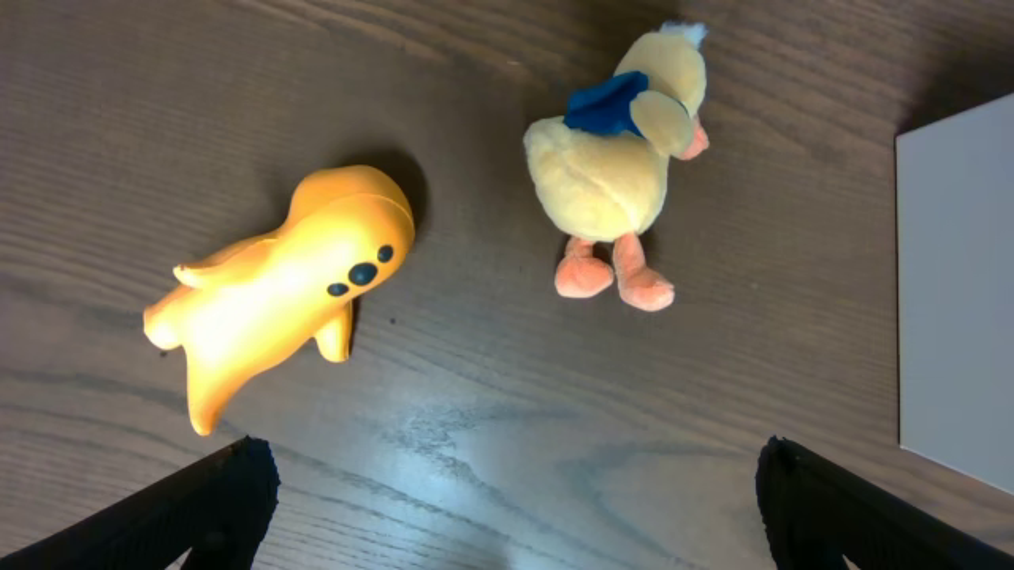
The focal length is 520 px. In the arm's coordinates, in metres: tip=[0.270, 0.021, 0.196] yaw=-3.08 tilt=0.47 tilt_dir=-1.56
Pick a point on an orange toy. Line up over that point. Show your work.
Orange toy: pixel (265, 295)
Where the gripper would land: (500, 349)
Gap right in the image ≈ -0.110 m
Gap up in the image ≈ 0.030 m
Image right, in the arm's axes = (cos(yaw), sin(yaw)) = (cos(-3.08), sin(-3.08)) = (-0.998, -0.062)
Image up, in the arm's axes = (-sin(yaw), cos(yaw)) = (0.062, -0.998)
Move = gap right × image right + gap up × image up = -0.110 × (-0.998, -0.062) + 0.030 × (0.062, -0.998) = (0.112, -0.023) m
Target = tip + move = (0.270, 0.021) + (0.112, -0.023) = (0.382, -0.002) m
Distance to move = √(0.112² + (-0.023)²) = 0.114 m
Lined up before moving (within 0.02 m)? 0.114 ≥ 0.02, so no
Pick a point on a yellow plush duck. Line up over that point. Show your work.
Yellow plush duck: pixel (599, 149)
Where the gripper would land: (500, 349)
Gap right in the image ≈ 0.044 m
Gap up in the image ≈ 0.099 m
Image right, in the arm's axes = (cos(yaw), sin(yaw)) = (cos(-3.08), sin(-3.08)) = (-0.998, -0.062)
Image up, in the arm's axes = (-sin(yaw), cos(yaw)) = (0.062, -0.998)
Move = gap right × image right + gap up × image up = 0.044 × (-0.998, -0.062) + 0.099 × (0.062, -0.998) = (-0.038, -0.102) m
Target = tip + move = (0.270, 0.021) + (-0.038, -0.102) = (0.232, -0.081) m
Distance to move = √((-0.038)² + (-0.102)²) = 0.109 m
Lined up before moving (within 0.02 m)? 0.109 ≥ 0.02, so no
